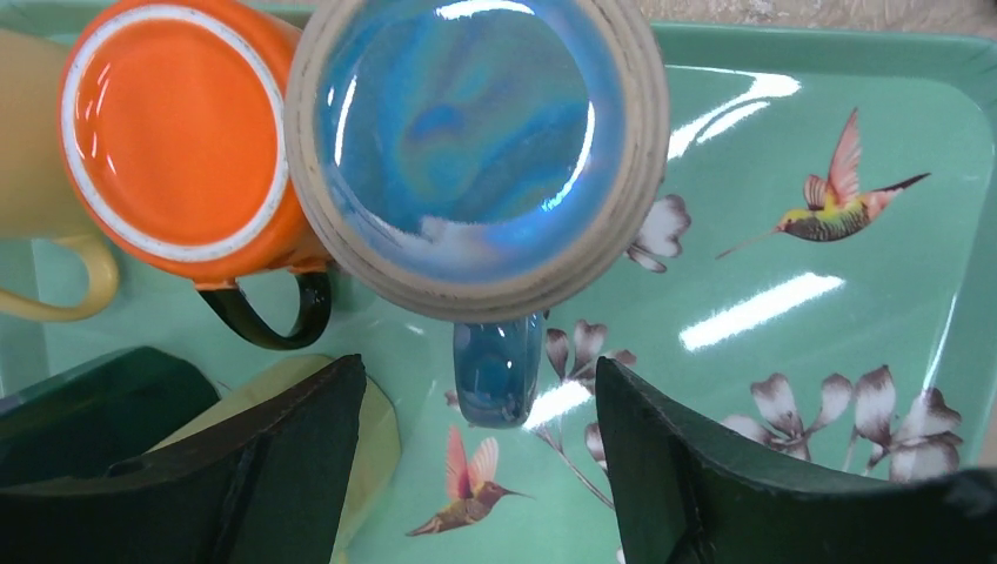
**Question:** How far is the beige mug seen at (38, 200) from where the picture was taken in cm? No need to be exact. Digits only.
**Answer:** 18

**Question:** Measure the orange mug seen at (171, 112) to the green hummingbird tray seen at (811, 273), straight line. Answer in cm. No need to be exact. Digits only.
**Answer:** 24

